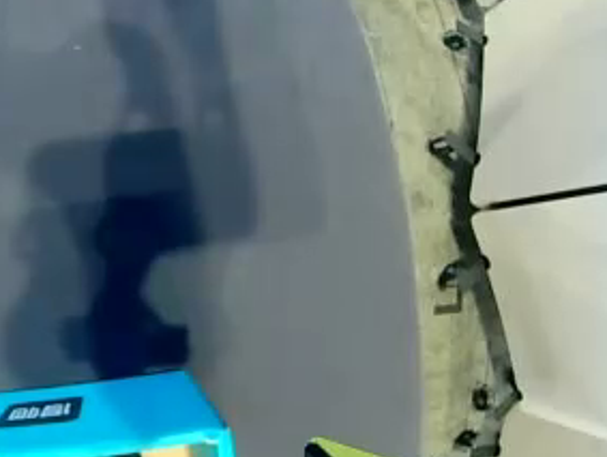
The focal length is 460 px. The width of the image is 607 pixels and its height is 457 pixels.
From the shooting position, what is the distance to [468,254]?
1.50 m

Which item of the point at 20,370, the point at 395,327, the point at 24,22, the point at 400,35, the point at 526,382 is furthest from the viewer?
the point at 400,35

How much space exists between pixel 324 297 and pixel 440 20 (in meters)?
1.59

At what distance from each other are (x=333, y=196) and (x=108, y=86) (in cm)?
21.9

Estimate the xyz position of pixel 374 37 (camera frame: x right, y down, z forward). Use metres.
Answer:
(0.282, -0.641, 1.457)

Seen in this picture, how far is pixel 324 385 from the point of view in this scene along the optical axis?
1.296 ft

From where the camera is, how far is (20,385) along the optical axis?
0.951ft

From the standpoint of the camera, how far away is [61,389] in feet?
0.96

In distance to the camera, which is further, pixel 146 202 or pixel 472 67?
pixel 472 67

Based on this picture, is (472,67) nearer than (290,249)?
No

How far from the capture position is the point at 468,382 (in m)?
1.48

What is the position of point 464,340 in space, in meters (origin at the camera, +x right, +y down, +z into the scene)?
(0.578, 0.355, 1.477)

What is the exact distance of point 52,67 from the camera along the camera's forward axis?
32.6 cm

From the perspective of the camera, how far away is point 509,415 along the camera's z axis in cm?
142.7

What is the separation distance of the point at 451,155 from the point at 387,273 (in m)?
1.14

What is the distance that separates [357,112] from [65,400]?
361mm

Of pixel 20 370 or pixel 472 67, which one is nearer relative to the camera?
pixel 20 370

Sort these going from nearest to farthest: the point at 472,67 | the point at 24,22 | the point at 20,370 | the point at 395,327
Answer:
the point at 20,370 → the point at 24,22 → the point at 395,327 → the point at 472,67

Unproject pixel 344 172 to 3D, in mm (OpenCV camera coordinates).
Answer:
(39, -51, 422)

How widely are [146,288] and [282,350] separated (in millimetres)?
128

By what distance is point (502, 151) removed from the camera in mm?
1295

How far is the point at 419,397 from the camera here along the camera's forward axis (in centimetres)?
43.9

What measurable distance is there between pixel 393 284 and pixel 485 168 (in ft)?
3.52
